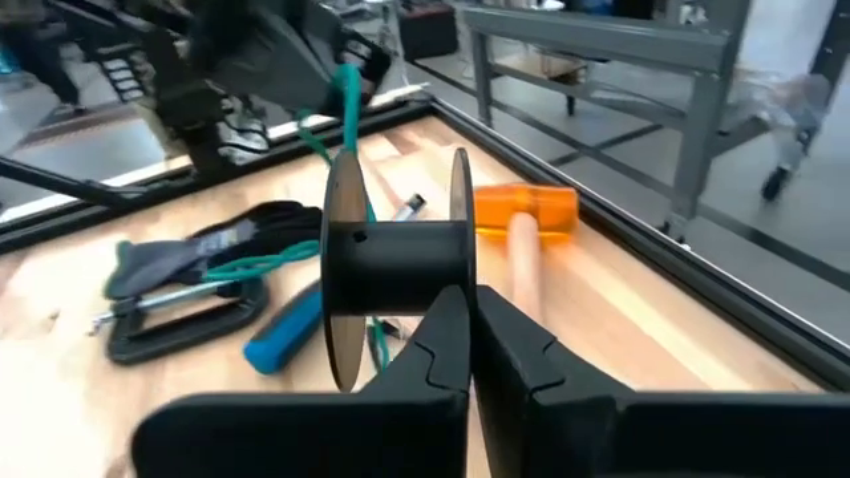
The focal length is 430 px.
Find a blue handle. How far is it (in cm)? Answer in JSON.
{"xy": [279, 340], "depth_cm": 33.6}
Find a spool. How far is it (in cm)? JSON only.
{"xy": [391, 260], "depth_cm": 12.0}
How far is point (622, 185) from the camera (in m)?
1.811
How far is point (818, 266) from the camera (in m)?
1.299
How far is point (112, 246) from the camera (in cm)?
56.3
